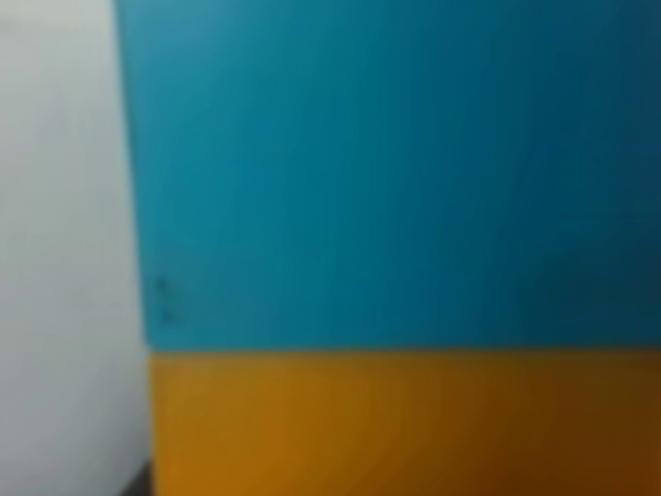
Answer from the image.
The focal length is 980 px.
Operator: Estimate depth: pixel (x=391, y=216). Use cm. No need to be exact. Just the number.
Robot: 8
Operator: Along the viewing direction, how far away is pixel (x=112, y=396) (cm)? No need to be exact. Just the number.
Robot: 12
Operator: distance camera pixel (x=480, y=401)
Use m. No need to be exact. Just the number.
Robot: 0.08
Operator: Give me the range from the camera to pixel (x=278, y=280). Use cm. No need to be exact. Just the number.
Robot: 8
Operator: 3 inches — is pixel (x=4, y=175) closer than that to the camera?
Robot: No
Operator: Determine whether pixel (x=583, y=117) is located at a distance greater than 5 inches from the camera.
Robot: No
